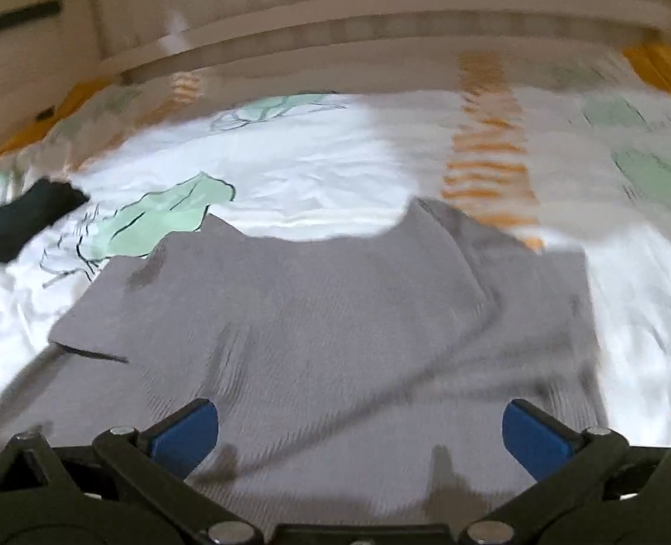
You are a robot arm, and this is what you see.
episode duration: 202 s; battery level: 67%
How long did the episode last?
The episode lasted 202 seconds.
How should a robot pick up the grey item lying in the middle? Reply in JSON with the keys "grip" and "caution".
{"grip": "pinch a raised fold or an edge of the fabric gently", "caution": "avoid grabbing the patterned bedding underneath"}
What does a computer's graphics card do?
It does the calculations needed to draw images and video and sends them to the display.
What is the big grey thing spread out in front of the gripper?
It is a piece of grey ribbed fabric that looks like a garment, laid out on the bedding.
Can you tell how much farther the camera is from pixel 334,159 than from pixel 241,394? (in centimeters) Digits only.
33.6
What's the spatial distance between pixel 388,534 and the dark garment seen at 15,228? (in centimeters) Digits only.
75.2
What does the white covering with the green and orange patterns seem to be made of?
Woven fabric, probably cotton
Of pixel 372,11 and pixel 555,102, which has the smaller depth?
pixel 555,102
